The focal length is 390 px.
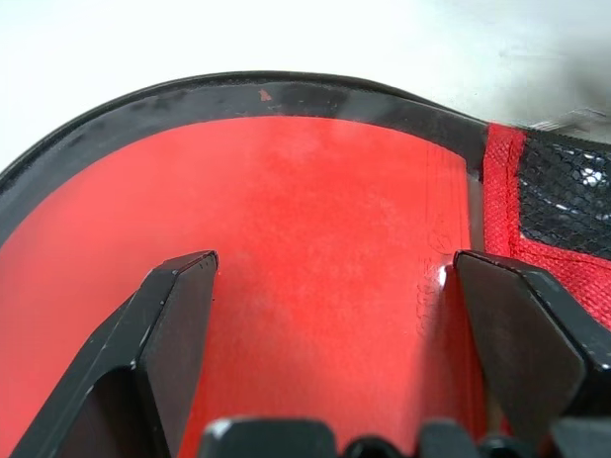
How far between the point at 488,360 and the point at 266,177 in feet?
0.277

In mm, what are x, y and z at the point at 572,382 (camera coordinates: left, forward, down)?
(-42, 61, 24)

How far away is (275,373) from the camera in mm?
95

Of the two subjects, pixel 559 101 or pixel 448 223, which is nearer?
pixel 448 223

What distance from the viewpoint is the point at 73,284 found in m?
0.109

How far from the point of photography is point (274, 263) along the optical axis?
0.111m

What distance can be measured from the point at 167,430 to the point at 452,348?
68 mm

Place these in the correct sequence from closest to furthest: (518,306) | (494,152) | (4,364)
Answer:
1. (518,306)
2. (4,364)
3. (494,152)

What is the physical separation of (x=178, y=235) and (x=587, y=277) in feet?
0.374

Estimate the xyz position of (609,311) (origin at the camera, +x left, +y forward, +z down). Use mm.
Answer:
(-75, 95, 20)

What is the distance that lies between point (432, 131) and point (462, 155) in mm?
14

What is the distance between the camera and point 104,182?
131mm

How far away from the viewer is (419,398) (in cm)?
9.2

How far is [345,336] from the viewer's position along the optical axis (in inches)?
3.87

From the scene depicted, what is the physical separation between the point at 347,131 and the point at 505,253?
2.63 inches

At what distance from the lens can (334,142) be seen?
0.453ft

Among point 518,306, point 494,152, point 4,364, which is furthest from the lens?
point 494,152

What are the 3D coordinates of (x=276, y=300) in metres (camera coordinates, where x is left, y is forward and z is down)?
(0.008, 0.104, 0.019)

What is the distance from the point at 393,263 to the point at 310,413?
4.5cm

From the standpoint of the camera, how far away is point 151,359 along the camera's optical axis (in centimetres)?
6.1

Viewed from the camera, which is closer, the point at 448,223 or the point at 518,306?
the point at 518,306

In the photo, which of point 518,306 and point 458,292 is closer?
point 518,306

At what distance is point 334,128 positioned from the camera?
14.1cm
